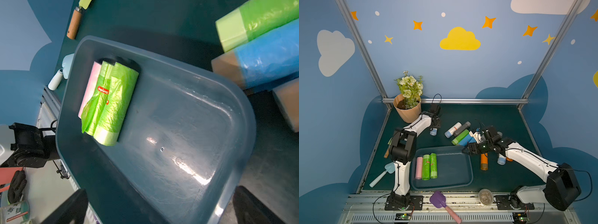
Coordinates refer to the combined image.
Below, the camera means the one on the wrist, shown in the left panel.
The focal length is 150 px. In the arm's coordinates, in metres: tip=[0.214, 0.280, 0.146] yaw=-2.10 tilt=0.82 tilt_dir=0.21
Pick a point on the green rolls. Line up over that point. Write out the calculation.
Green rolls: pixel (112, 104)
Where the gripper would land: (215, 165)
Offset right in the image ≈ -0.171 m
Offset up in the image ≈ 0.091 m
Image right, in the arm's axes = (cos(yaw), sin(yaw)) = (cos(-2.10), sin(-2.10)) = (-0.505, -0.863)
Image up, in the arm's axes = (-sin(yaw), cos(yaw)) = (0.863, -0.505)
Move = offset right × image right + offset up × image up = -0.171 × (-0.505, -0.863) + 0.091 × (0.863, -0.505) = (0.165, 0.102) m
Goal = tip + move = (0.214, 0.280) + (0.165, 0.102) = (0.379, 0.382) m
Distance to move = √(0.165² + 0.102²) = 0.194 m
Lined up before the move (within 0.02 m)? 0.194 ≥ 0.02, so no
